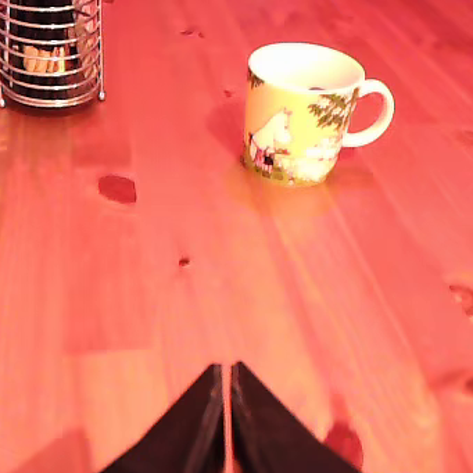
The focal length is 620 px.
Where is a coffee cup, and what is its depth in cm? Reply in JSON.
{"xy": [300, 114], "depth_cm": 41.5}
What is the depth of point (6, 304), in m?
0.345
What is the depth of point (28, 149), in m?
0.472
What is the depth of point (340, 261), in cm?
39.7
